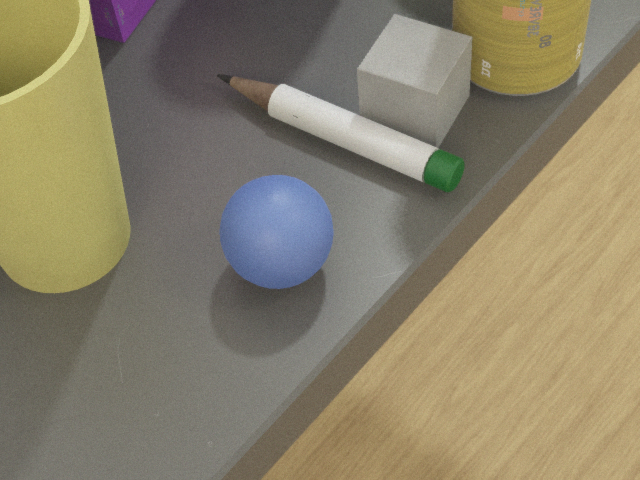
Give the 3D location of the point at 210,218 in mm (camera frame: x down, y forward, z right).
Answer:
(-8, 416, -41)

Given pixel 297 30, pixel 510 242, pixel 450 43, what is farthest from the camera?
pixel 510 242

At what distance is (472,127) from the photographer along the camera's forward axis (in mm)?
433

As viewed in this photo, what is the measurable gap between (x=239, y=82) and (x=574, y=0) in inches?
5.29

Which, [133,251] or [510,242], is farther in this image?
[510,242]

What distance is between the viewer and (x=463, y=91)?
432 mm

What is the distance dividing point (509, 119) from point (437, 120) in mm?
37

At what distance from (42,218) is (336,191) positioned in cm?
11.5

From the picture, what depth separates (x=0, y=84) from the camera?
15.16 inches

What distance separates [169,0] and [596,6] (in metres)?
0.186

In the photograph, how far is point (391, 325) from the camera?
0.407 metres

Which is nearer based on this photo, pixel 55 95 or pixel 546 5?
pixel 55 95

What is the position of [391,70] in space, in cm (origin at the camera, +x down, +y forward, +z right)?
(-6.3, 40.9, 2.7)

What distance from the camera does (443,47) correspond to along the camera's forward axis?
0.414 m

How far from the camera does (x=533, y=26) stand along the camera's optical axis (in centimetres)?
40.6

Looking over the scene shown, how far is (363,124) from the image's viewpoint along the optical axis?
42.0 centimetres

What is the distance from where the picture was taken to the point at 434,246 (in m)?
0.402
